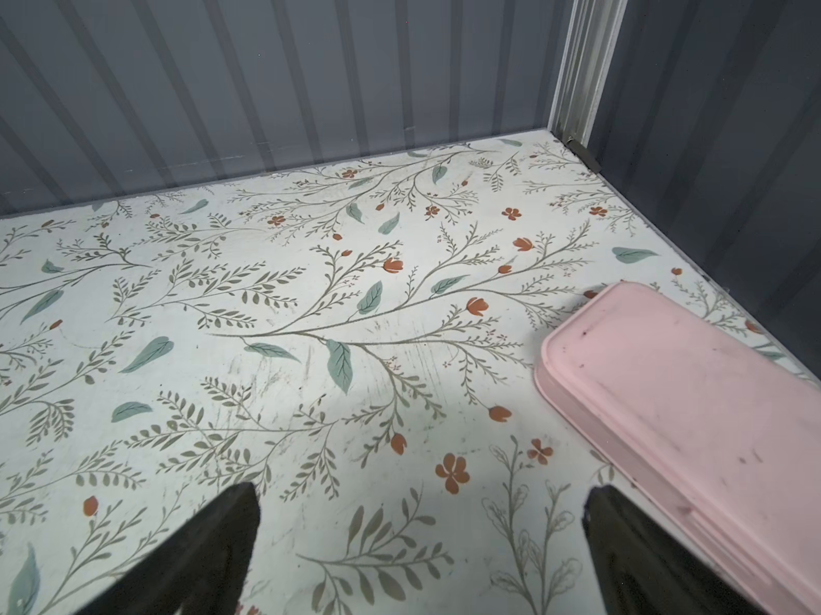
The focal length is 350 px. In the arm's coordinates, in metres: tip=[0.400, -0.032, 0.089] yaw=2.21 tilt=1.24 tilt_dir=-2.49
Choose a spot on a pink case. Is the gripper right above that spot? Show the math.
Pink case: pixel (722, 419)
Where the gripper would land: (433, 567)
Gap right in the image ~ 0.134 m
Gap up in the image ~ 0.048 m
Image right, in the arm's axes = (cos(yaw), sin(yaw)) = (cos(2.21), sin(2.21)) = (-0.597, 0.803)
Image up, in the arm's axes = (-sin(yaw), cos(yaw)) = (-0.803, -0.597)
Move = gap right * image right + gap up * image up = 0.134 * (-0.597, 0.803) + 0.048 * (-0.803, -0.597) = (-0.119, 0.079) m
New position = tip + move = (0.400, -0.032) + (-0.119, 0.079) = (0.281, 0.047) m
Distance to move = sqrt((-0.119)**2 + 0.079**2) = 0.143 m
Lined up (within 0.02 m)? 0.143 >= 0.02, so no
